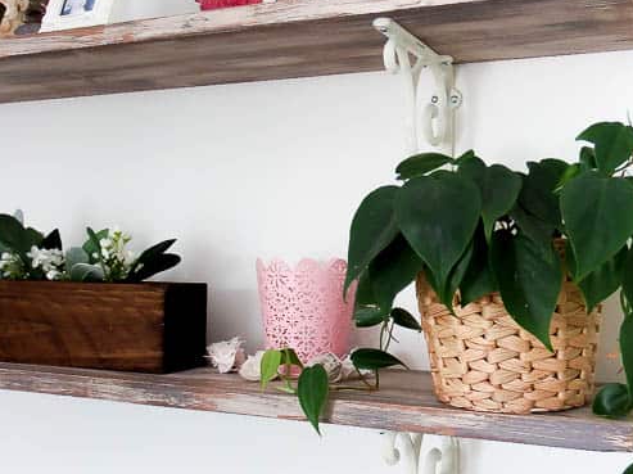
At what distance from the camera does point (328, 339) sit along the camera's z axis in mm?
923

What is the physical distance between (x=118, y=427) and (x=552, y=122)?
0.69m

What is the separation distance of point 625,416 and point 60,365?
62cm

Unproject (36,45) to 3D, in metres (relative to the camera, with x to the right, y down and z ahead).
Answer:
(-0.31, -0.21, 0.99)

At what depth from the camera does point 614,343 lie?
89cm

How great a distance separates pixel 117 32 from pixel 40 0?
295mm

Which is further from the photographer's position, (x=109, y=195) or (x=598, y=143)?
(x=109, y=195)

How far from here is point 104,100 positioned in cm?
123

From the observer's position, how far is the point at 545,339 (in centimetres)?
67

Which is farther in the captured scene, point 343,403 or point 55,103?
point 55,103

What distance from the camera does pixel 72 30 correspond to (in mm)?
971

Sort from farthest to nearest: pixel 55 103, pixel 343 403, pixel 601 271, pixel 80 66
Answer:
pixel 55 103 → pixel 80 66 → pixel 343 403 → pixel 601 271

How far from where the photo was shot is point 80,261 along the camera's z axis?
41.5 inches

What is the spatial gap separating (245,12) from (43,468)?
0.74 meters

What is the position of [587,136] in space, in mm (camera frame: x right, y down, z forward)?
(219, -81, 700)

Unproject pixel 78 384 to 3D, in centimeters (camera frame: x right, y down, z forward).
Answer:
(-25, 15, 95)

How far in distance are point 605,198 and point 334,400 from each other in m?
0.32

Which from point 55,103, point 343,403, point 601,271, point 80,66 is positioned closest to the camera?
point 601,271

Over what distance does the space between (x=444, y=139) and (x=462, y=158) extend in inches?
8.8

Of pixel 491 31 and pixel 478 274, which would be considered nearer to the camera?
pixel 478 274

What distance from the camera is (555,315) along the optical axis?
2.36 ft

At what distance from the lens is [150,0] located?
47.0 inches

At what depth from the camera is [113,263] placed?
3.39 ft
